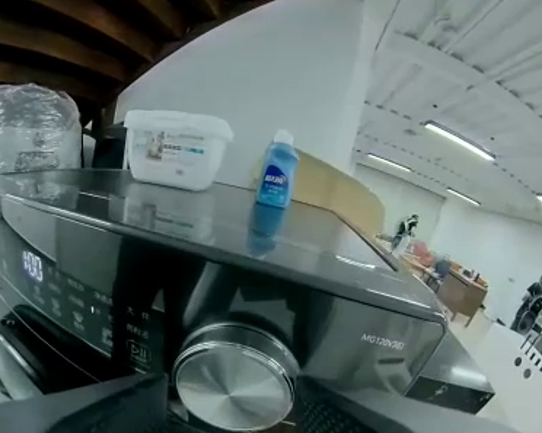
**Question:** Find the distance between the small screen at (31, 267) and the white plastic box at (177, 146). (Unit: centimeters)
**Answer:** 24.3 centimeters

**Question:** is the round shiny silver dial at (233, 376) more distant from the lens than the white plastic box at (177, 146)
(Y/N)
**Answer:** N

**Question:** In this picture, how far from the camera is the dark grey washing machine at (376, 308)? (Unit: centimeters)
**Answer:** 9.4 centimeters

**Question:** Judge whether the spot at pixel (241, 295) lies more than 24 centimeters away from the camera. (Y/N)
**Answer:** N

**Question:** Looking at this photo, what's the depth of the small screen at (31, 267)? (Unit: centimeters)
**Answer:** 10.9 centimeters

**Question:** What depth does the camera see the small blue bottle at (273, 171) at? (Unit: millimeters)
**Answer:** 342 millimeters

